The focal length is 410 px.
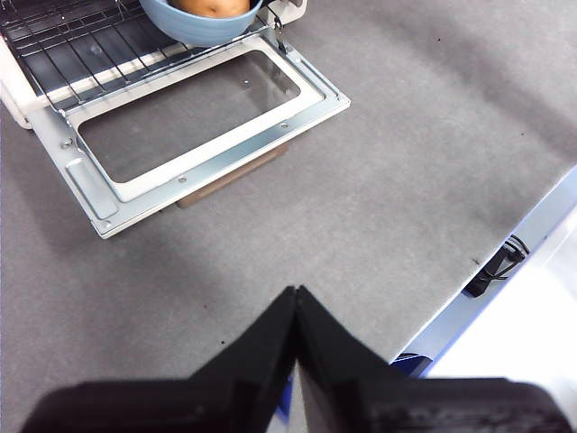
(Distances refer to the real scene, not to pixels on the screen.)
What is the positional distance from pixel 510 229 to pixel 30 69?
1.732 feet

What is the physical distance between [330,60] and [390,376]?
1.722 feet

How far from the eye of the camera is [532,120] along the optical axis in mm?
541

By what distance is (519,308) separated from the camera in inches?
16.46

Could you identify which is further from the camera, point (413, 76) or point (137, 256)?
point (413, 76)

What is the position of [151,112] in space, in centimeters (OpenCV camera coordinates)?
(-16.4, -12.0, 47.1)

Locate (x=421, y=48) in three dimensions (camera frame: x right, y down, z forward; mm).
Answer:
(178, -238, 580)

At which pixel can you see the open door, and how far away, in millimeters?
(199, 126), 470 millimeters

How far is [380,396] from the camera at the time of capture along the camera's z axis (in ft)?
0.177

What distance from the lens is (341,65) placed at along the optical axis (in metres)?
0.544

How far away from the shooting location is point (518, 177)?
0.493 meters

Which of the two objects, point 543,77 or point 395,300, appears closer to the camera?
point 395,300

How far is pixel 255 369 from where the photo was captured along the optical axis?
82 mm

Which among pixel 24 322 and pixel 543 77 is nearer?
pixel 24 322

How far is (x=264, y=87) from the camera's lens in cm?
51.0

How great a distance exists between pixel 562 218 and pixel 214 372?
0.519 m

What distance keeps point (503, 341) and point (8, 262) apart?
0.471 m

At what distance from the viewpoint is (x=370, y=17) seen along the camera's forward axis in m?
0.597
